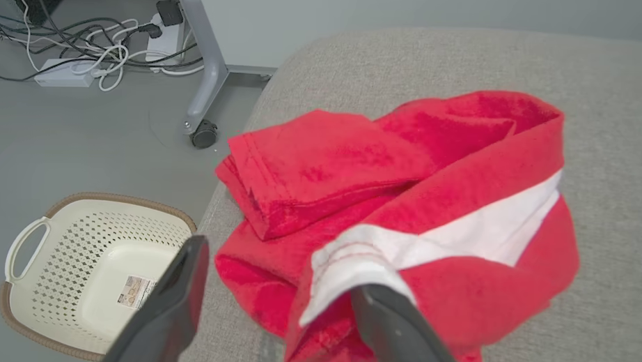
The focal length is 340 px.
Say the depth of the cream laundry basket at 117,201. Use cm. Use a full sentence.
The depth of the cream laundry basket at 117,201 is 48.4 centimeters.

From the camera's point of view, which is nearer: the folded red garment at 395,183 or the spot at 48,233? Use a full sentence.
Checking the folded red garment at 395,183 against the spot at 48,233, the one with less depth is the folded red garment at 395,183.

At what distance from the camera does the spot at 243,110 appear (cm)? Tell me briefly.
The spot at 243,110 is at a depth of 74.2 centimeters.

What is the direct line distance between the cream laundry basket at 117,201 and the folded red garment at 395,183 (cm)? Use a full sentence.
The straight-line distance between the cream laundry basket at 117,201 and the folded red garment at 395,183 is 46.8 centimeters.

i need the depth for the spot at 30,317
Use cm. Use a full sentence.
The z-distance from the camera to the spot at 30,317 is 43.3 centimeters.

